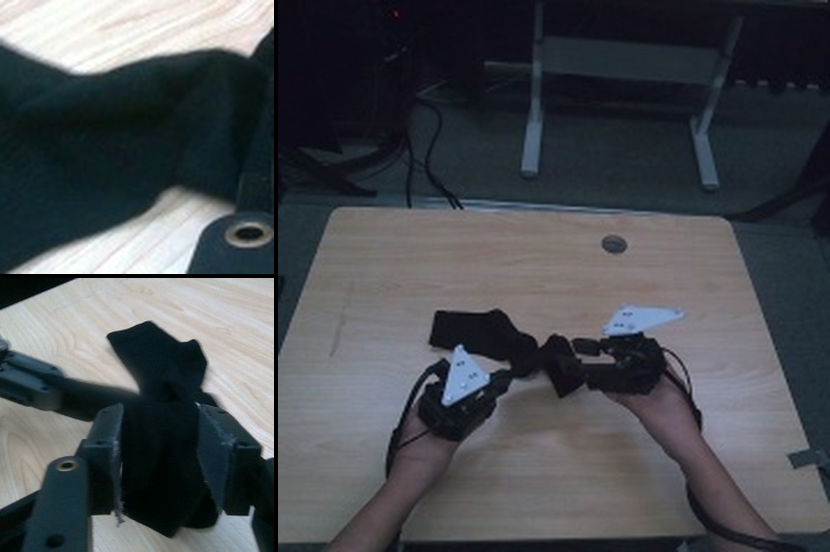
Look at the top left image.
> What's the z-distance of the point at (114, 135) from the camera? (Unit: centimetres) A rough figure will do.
20 centimetres
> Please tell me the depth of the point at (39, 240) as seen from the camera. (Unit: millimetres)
203 millimetres
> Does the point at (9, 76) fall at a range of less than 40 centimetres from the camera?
Yes
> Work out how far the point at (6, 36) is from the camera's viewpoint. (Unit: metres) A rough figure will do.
0.29 metres
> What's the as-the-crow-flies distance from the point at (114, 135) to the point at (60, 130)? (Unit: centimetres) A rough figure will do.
2 centimetres
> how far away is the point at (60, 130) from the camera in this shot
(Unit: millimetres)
210 millimetres
